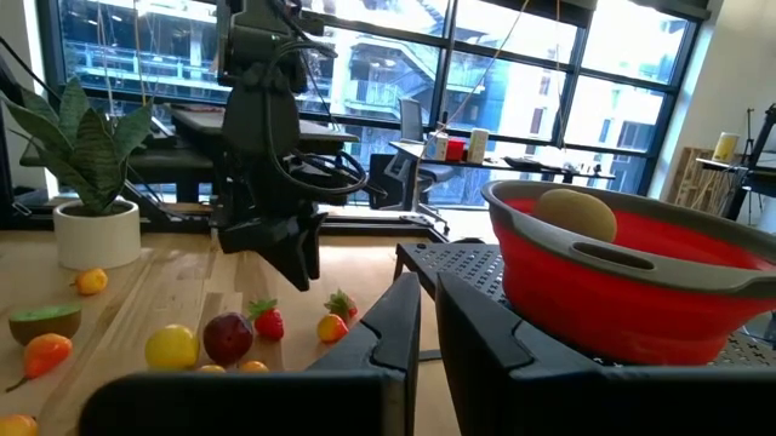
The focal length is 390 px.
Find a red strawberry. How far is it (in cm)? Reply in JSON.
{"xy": [264, 315], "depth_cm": 43.7}
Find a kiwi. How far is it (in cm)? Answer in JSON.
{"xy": [39, 321], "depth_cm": 35.6}
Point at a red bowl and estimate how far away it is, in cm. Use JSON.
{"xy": [648, 297], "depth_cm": 18.8}
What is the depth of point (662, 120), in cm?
416.0
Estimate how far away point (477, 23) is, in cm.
347.3
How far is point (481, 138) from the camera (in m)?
2.629
